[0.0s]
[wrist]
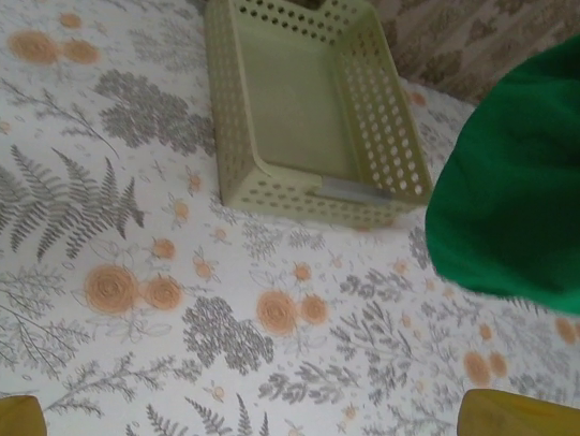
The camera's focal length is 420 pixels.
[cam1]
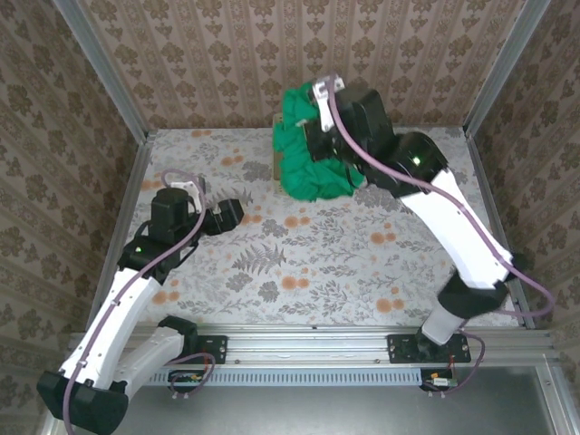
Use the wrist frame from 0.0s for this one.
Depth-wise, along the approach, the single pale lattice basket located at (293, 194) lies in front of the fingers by 29 centimeters.
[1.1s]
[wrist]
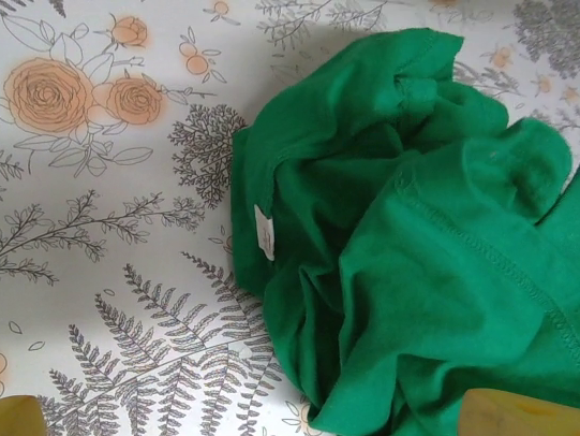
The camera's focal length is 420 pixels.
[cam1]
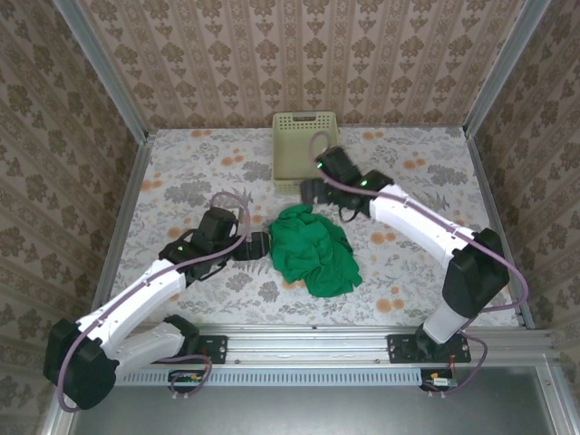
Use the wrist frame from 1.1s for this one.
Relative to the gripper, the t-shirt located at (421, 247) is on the right.
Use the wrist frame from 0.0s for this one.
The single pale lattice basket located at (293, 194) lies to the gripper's right.
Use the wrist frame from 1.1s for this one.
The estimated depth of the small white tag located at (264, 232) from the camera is 19 centimeters.
